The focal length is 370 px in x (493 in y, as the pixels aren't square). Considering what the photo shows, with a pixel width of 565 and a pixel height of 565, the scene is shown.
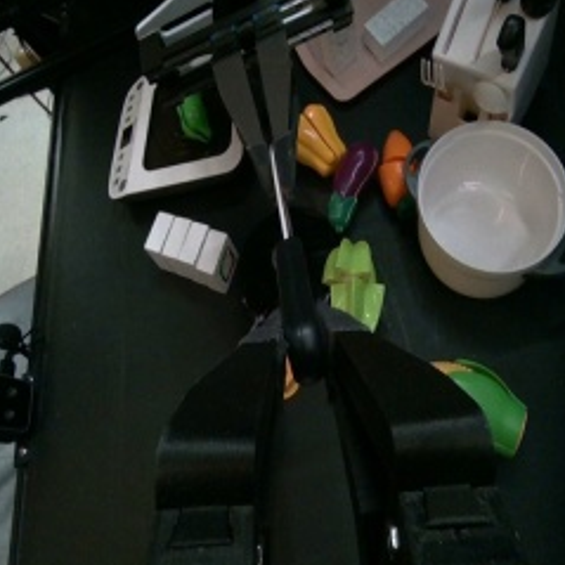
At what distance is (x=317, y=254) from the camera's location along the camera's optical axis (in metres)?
0.393

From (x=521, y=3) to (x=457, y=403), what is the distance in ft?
1.163

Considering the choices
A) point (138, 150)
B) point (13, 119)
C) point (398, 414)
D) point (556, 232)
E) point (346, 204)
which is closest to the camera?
point (398, 414)

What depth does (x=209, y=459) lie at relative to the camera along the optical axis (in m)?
0.071

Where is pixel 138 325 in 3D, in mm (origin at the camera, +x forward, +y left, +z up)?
(420, 163, -36)

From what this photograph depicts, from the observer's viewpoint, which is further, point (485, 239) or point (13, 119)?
point (13, 119)

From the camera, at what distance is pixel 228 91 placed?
0.798 feet

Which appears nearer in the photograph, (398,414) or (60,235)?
(398,414)

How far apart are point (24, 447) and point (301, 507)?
0.300 m

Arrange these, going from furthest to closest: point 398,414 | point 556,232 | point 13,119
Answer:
1. point 13,119
2. point 556,232
3. point 398,414

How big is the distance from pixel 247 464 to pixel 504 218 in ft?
1.195

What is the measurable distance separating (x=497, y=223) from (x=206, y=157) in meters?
0.323

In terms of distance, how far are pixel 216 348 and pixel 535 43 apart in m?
0.361

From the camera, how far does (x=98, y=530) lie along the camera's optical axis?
0.346 m

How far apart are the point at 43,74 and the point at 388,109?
58.7 centimetres

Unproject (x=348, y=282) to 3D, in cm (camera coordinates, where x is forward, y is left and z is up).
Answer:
(34.8, -6.2, 0.0)

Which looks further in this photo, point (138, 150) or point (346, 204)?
point (138, 150)

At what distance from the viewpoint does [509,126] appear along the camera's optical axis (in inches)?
13.27

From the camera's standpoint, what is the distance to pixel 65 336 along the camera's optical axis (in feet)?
1.435

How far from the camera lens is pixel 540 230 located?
32.4 centimetres

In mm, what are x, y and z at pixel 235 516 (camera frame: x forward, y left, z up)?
(69, 9, -33)

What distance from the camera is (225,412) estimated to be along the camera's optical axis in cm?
7.9

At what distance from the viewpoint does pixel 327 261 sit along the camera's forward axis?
37.2cm
